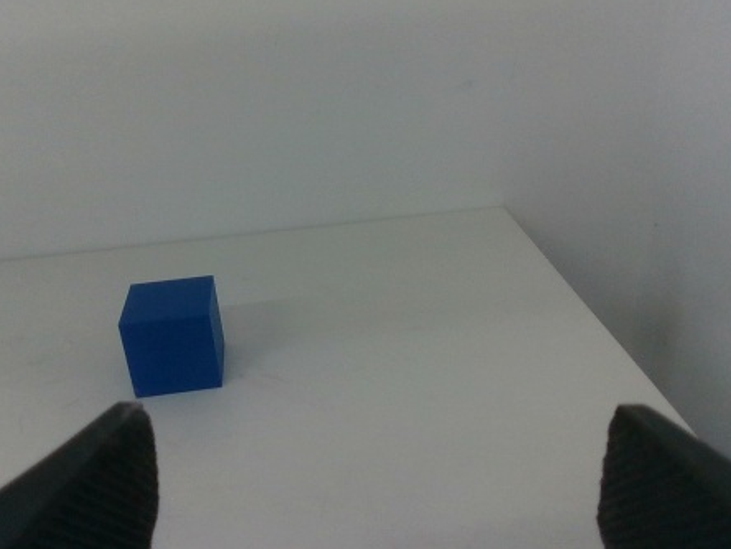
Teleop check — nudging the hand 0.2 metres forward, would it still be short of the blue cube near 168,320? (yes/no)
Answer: Yes.
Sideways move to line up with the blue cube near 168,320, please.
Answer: Left by 0.106 metres.
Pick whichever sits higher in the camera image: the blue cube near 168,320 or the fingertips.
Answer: The blue cube near 168,320.
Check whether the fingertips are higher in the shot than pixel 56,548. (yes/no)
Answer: Yes.
